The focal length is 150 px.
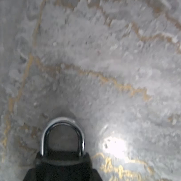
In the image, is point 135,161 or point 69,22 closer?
point 69,22

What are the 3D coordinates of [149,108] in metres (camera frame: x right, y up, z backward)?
(0.035, -0.011, -0.098)

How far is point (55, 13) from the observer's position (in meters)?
0.080

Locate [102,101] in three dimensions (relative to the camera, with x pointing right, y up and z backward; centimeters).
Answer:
(0.6, -0.6, -9.2)

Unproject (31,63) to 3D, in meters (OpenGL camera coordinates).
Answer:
(-0.034, 0.015, -0.080)

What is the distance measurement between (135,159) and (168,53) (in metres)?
0.064

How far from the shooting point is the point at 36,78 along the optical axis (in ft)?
0.270

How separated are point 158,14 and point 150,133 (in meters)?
0.065

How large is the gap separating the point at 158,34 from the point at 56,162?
0.090m

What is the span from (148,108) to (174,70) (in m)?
0.025

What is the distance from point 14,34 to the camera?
0.251 ft

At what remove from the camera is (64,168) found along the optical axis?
0.266 ft

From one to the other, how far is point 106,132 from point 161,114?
0.035m

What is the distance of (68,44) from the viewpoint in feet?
0.273

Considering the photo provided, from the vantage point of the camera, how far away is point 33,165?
0.293ft

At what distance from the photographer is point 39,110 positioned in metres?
0.085

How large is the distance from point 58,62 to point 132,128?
0.060 m

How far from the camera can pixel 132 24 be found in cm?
8.9

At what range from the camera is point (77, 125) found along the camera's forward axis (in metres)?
0.089

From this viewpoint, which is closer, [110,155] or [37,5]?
[37,5]

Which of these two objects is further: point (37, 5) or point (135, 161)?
point (135, 161)
